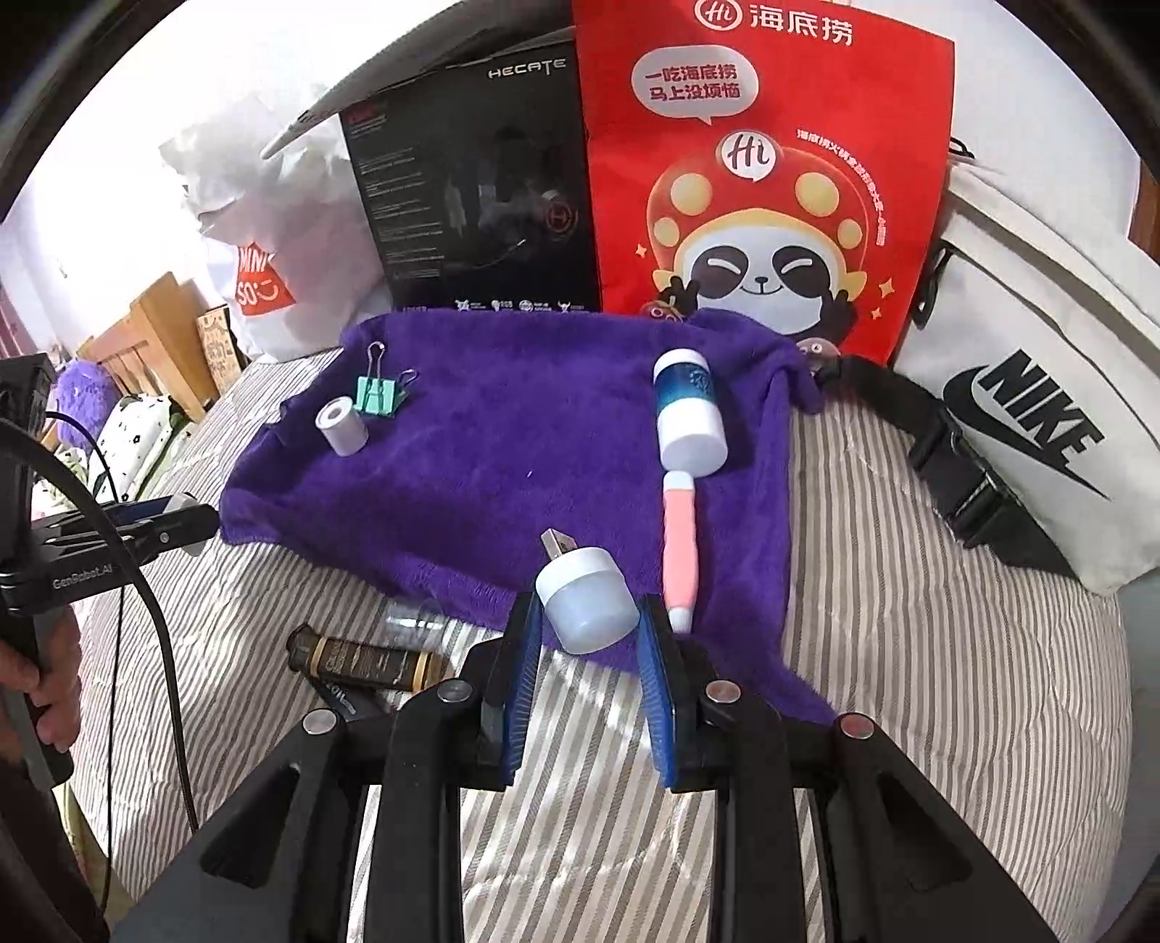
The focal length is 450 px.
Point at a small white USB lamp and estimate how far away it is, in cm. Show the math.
Position in the image: (586, 593)
Edge pixels: (542, 605), (620, 570)
Span in the image = sqrt((620 - 542)^2 + (605 - 570)^2) = 85 px
Real span: about 2.2 cm
Distance from the camera = focal length * real span / span in the image = 450 * 2.2 / 85 = 11.6 cm
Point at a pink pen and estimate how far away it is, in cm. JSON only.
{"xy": [681, 548], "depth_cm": 20.5}
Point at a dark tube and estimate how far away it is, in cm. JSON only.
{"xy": [362, 661], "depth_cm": 18.2}
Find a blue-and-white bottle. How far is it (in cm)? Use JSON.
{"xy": [689, 418], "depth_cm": 22.4}
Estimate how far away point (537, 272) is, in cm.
32.5
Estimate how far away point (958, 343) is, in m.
0.21
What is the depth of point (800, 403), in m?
0.27
